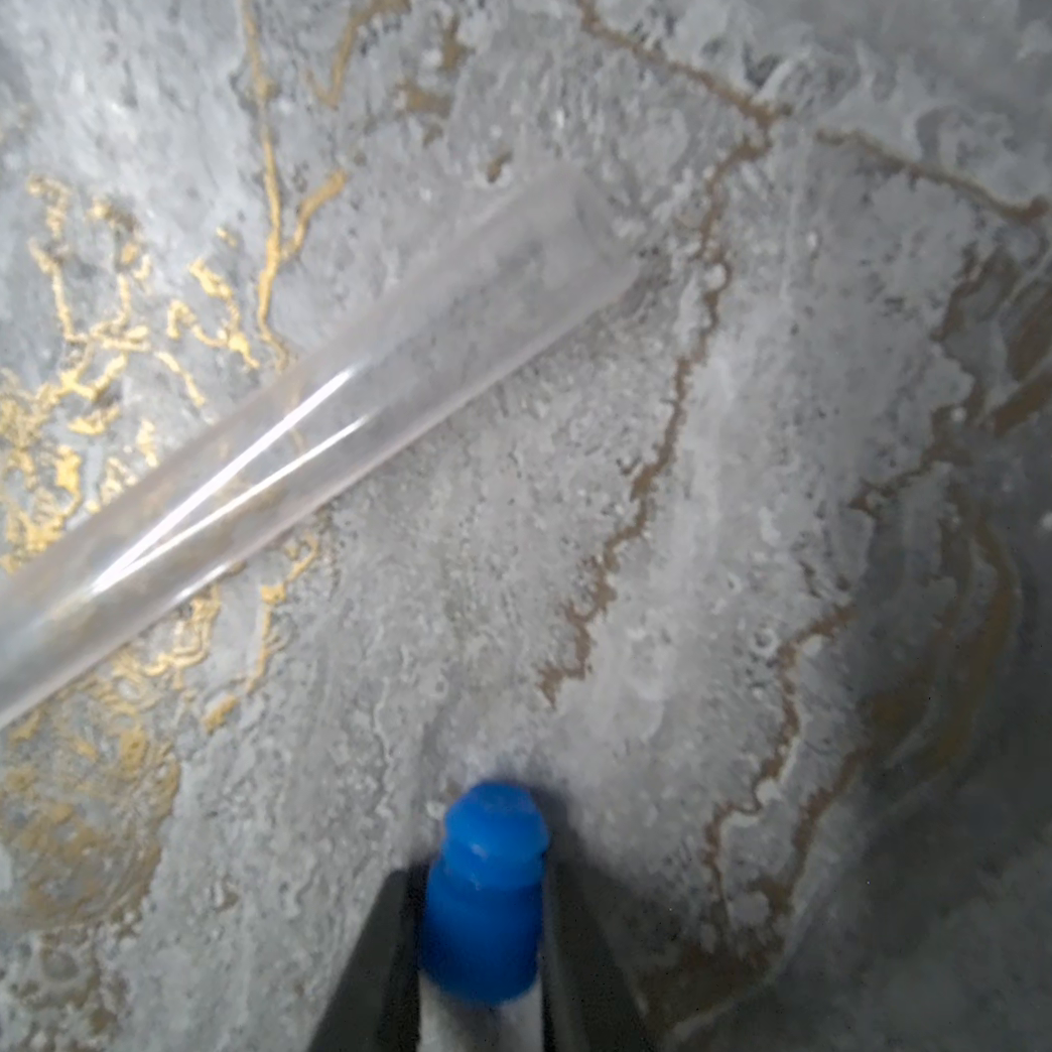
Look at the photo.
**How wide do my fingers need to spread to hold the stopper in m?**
0.015

